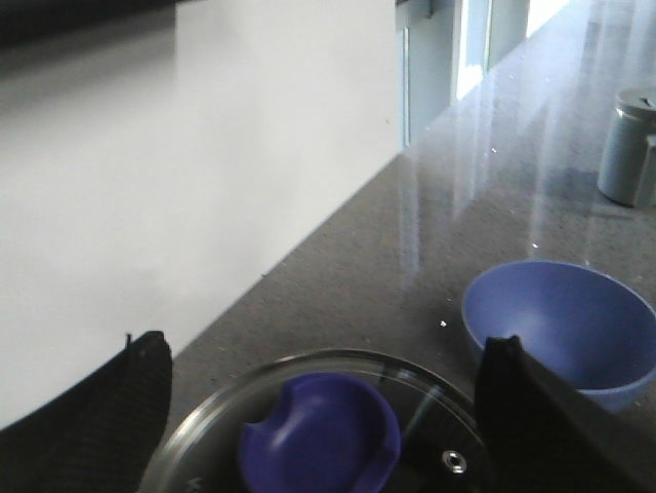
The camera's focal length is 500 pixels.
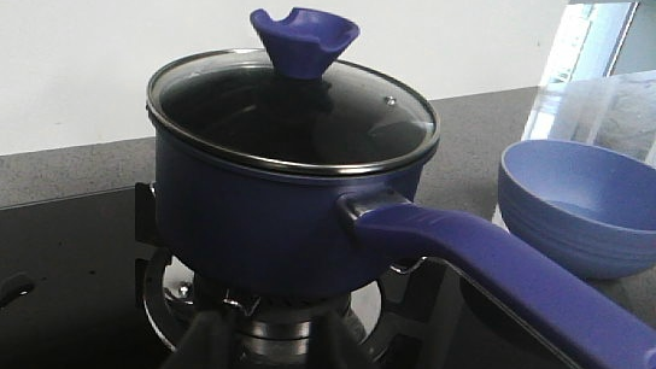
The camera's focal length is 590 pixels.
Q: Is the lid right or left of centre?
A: Left
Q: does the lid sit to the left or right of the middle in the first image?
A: Right
